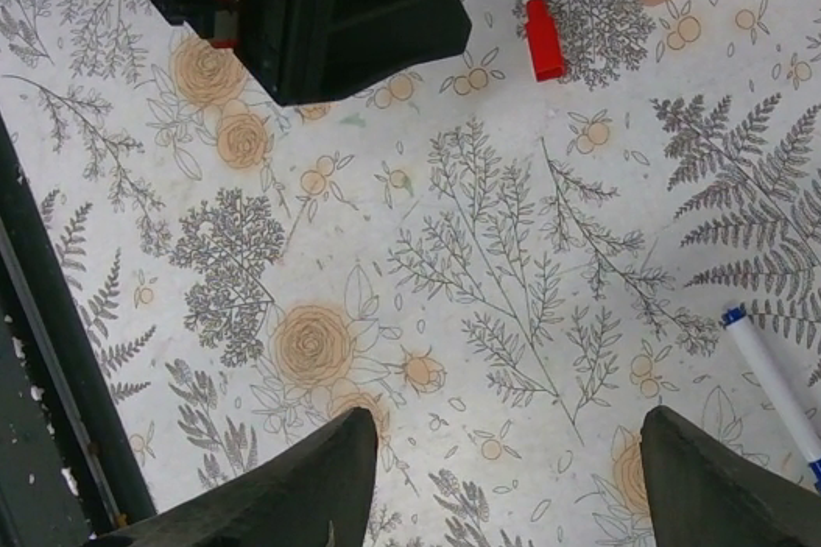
<question>To drag the blue-capped marker at <795, 418> away from the red marker at <544, 36>, should I pull it rightward in the picture?</question>
<answer>Yes.</answer>
<question>If this photo were mirrored horizontally, would the red marker at <544, 36> appear to the right or left of the blue-capped marker at <795, 418>?</question>
<answer>Right.</answer>
<question>If you convert top-origin pixel y to y-up coordinates using y' = height - y, which has the larger y', the red marker at <544, 36> or the blue-capped marker at <795, 418>?</question>
<answer>The red marker.</answer>
